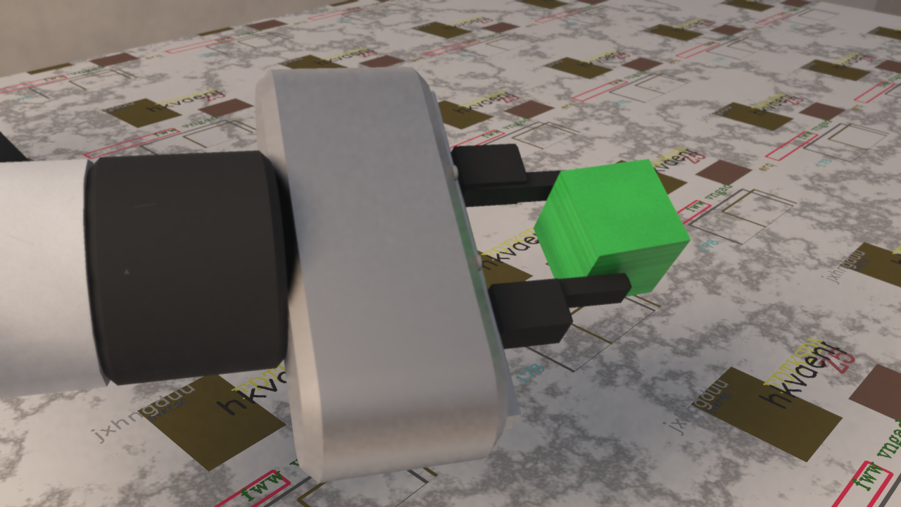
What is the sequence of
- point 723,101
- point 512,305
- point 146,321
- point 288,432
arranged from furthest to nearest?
point 723,101, point 288,432, point 512,305, point 146,321

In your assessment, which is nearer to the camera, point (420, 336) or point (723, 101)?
point (420, 336)

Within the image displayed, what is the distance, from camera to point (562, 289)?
0.278 meters

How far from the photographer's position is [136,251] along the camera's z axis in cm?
23.0

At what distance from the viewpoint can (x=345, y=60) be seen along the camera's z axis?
93.1 centimetres

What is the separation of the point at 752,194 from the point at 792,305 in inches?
6.16

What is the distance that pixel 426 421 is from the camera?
236 millimetres

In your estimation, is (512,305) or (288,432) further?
(288,432)

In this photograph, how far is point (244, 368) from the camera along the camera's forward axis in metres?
0.257

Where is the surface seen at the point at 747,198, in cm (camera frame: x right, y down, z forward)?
(22.3, -4.2, 66.2)

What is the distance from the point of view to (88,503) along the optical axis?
0.382 metres

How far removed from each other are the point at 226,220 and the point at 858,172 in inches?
24.16

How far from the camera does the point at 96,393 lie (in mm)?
445

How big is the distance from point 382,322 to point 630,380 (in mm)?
255

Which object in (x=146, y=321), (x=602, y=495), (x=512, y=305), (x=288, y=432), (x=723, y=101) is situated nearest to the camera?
(x=146, y=321)

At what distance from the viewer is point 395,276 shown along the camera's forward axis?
0.251 m

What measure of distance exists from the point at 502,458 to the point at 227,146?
1.367ft

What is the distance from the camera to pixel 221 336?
0.241 meters

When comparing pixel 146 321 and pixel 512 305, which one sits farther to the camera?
pixel 512 305

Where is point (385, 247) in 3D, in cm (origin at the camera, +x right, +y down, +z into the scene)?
(-1.9, -0.2, 25.6)

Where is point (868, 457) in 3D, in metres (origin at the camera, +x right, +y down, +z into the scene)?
(0.199, 0.097, 0.418)

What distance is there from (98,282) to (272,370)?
0.803ft

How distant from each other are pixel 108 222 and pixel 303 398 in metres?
0.069
